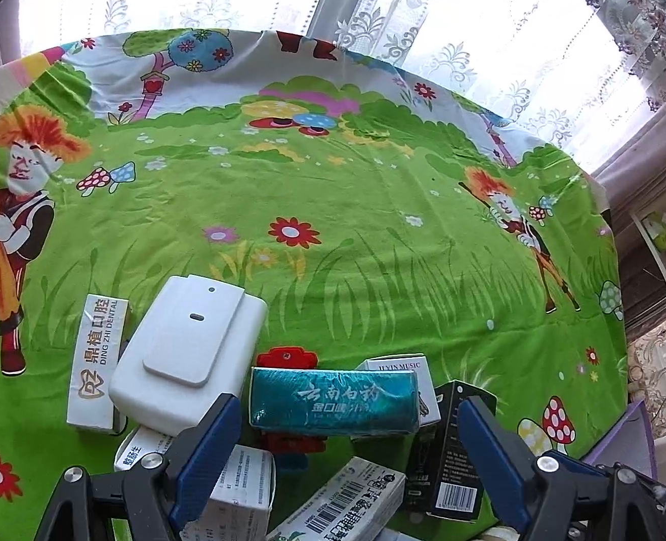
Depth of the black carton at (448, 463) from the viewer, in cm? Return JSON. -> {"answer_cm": 13.8}
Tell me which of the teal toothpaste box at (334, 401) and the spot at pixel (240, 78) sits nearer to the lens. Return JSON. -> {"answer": "teal toothpaste box at (334, 401)"}
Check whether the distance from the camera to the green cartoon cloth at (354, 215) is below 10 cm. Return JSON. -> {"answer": false}
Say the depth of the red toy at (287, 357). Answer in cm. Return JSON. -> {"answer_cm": 15.6}
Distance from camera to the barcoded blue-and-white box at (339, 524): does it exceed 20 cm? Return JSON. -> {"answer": false}
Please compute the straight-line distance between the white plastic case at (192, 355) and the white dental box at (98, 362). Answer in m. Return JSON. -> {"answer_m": 0.066}
